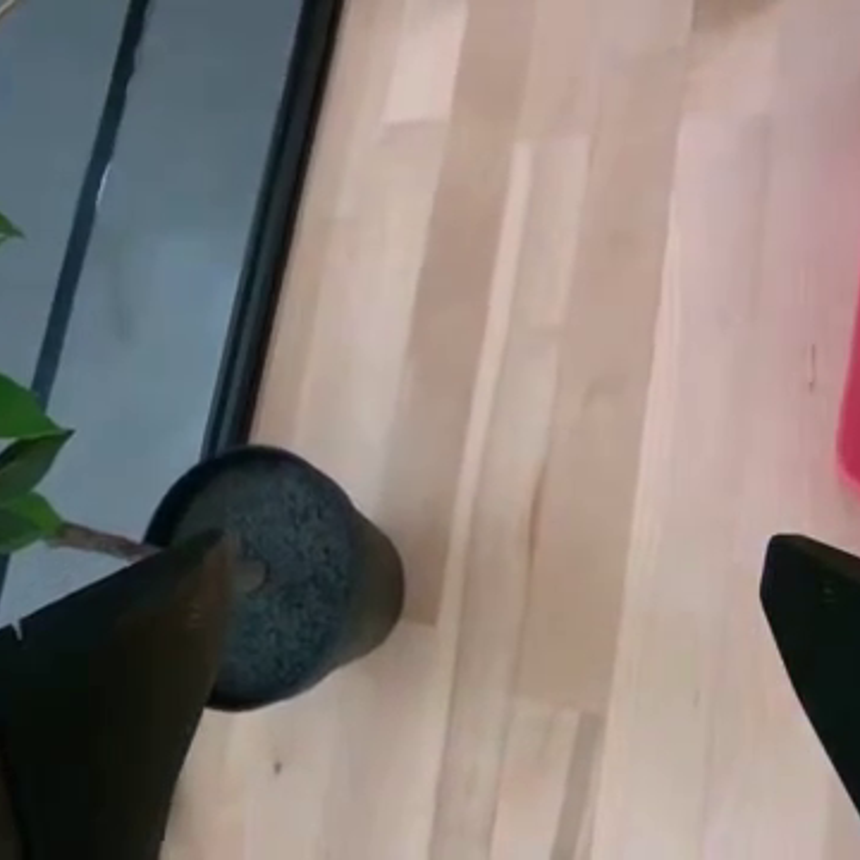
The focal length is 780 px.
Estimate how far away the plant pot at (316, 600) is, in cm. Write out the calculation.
True span ~ 11.6 cm
Edge pixels: (235, 449), (322, 677)
Span in pixels = sqrt((322 - 235)**2 + (677 - 449)**2) = 244 px
Depth = focal length * true span / span in pixels = 780 * 11.6 / 244 = 37.1 cm
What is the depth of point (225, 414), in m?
0.480
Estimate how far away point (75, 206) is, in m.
1.907
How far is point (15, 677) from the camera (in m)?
0.066
